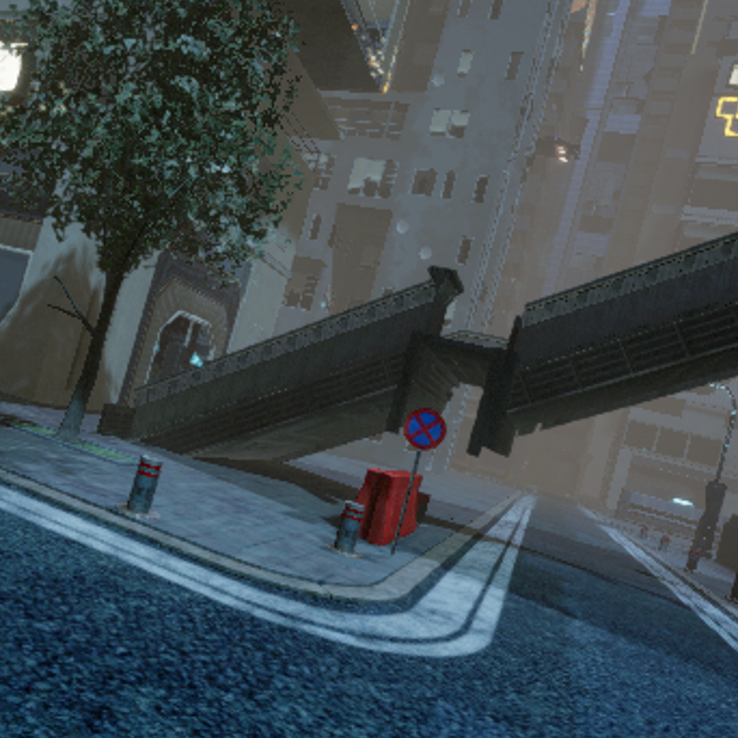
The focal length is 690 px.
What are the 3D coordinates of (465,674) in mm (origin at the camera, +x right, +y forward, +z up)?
(634, 5062, -2159)

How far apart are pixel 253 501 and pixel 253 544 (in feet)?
9.16

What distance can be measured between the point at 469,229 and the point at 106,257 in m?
26.3

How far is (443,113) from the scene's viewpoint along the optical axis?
34702 mm

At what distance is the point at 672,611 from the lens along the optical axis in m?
11.6

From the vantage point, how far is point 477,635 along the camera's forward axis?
629 cm

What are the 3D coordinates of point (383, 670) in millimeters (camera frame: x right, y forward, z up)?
(60, 4575, -1965)

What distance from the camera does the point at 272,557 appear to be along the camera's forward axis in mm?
6527

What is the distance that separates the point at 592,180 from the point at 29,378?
218ft

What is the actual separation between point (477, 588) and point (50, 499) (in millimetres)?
5065

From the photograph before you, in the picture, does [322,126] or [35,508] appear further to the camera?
[322,126]

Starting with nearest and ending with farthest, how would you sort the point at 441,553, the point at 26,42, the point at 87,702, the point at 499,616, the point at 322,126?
the point at 87,702
the point at 499,616
the point at 441,553
the point at 26,42
the point at 322,126

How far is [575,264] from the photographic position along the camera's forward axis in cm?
7153

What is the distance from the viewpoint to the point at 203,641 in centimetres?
401

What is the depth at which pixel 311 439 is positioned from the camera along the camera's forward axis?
49.2ft

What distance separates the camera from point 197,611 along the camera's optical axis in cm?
449

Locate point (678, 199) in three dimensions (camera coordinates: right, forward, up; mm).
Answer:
(30852, 78047, 17345)

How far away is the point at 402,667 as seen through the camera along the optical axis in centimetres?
475

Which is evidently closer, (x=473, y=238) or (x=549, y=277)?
(x=473, y=238)

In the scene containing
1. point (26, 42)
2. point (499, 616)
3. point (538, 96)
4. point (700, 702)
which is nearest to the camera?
point (700, 702)

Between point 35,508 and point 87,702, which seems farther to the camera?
point 35,508

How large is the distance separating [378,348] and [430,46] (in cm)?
3358

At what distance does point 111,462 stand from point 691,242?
75.4 metres
